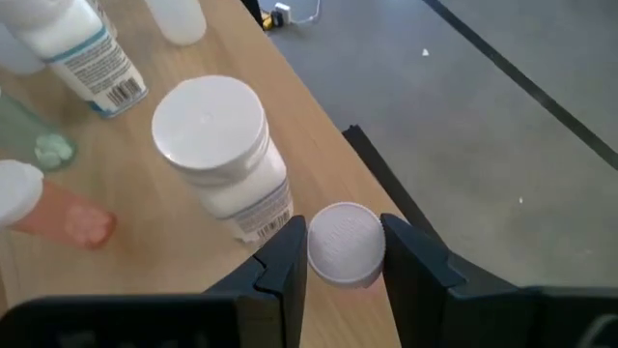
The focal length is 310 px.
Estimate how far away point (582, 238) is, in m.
1.163
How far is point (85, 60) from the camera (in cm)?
16.7
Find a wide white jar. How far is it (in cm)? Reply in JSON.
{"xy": [224, 154], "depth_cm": 10.3}
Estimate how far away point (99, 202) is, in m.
0.183
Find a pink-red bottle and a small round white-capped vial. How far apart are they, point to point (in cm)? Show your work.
Pink-red bottle: at (59, 217), depth ≈ 14.1 cm
Small round white-capped vial: at (345, 241), depth ≈ 9.5 cm
Gap across the image ≈ 12.6 cm
Depth gap = 14.1 − 9.5 = 4.6 cm
Distance = √(gap across the image² + depth gap²) = √(12.6² + 4.6²) = 13.4 cm
